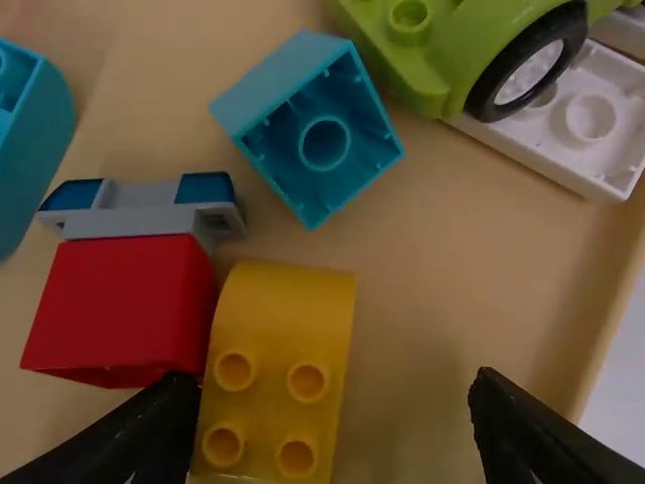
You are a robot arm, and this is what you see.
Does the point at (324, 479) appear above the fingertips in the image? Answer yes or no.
No.
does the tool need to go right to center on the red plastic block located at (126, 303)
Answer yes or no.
No.
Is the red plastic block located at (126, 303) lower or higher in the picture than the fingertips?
Higher.
